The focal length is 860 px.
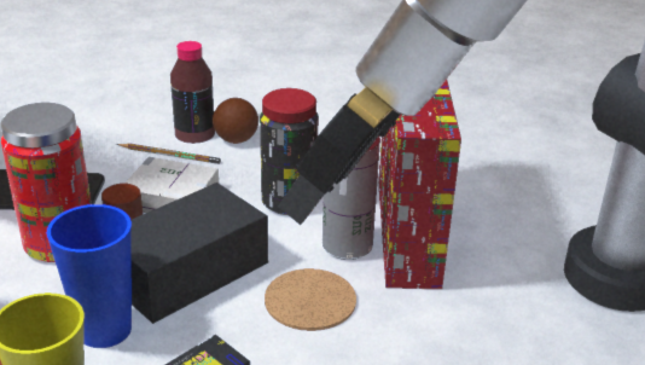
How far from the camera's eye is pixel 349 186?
827mm

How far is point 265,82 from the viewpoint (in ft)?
4.019

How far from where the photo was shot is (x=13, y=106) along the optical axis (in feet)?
3.756

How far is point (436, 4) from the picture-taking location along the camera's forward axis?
1.508 ft

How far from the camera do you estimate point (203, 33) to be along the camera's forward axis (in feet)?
4.502

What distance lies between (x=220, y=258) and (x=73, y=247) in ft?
0.453

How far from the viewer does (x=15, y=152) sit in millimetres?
793

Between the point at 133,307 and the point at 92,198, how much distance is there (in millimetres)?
188

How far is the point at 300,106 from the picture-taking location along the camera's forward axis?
883 millimetres

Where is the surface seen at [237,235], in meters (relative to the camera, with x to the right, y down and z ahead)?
(-0.081, 0.050, 0.820)

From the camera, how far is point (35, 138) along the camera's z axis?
0.785 meters

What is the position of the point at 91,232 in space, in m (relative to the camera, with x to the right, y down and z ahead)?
(-0.204, 0.044, 0.757)

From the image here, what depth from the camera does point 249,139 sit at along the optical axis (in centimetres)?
108.6

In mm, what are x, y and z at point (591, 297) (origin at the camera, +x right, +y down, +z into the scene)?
(258, 111, 826)
